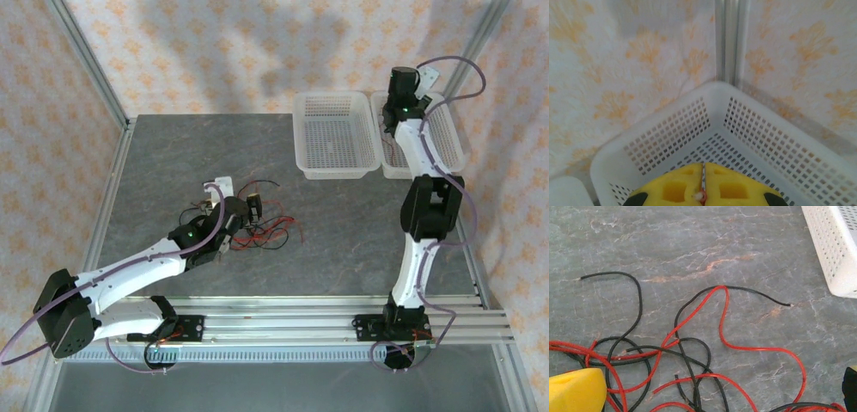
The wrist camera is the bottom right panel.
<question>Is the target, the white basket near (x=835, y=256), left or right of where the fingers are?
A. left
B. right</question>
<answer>B</answer>
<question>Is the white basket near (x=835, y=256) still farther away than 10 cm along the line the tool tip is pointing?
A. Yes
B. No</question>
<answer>A</answer>
